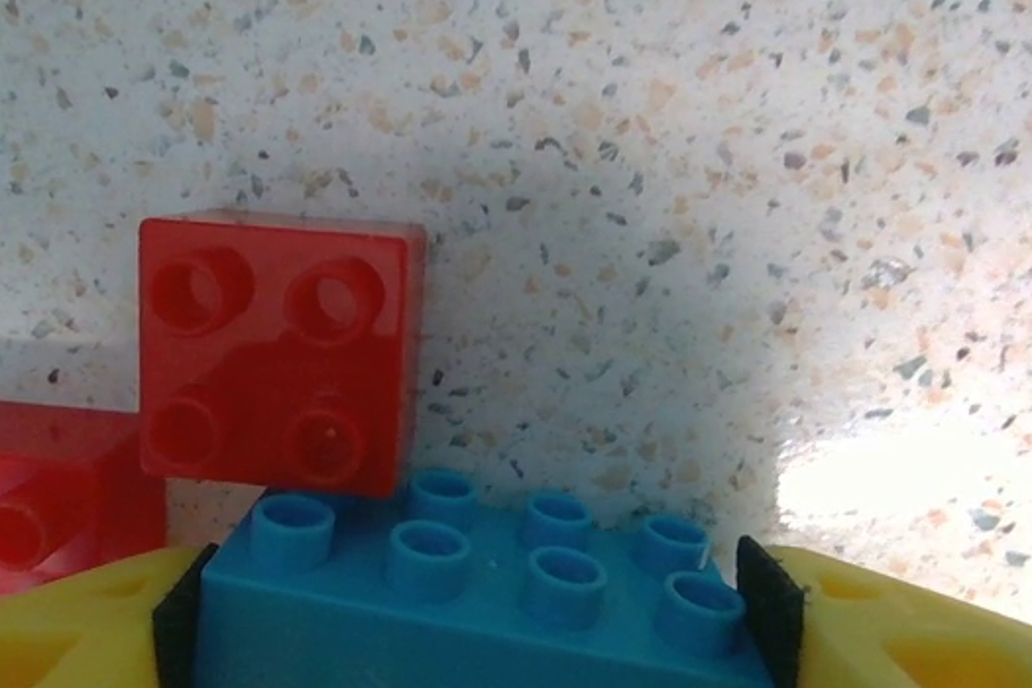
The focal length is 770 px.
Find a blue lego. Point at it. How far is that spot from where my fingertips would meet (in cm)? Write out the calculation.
Where the fingertips would meet: at (478, 590), depth ≈ 9.3 cm
Blue lego: at (431, 630), depth ≈ 7.8 cm
Forward = object depth - fingertip depth = 7.8 - 9.3 = -1.5 cm
Right of the fingertips ≈ -0.5 cm
Down from the fingertips ≈ -0.1 cm
Distance = √(forward² + right² + down²) = √((-1.5)² + (-0.5)² + (-0.1)²) = 1.6 cm
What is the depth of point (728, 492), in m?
0.109
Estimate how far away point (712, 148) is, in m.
0.100
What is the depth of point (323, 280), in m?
0.089
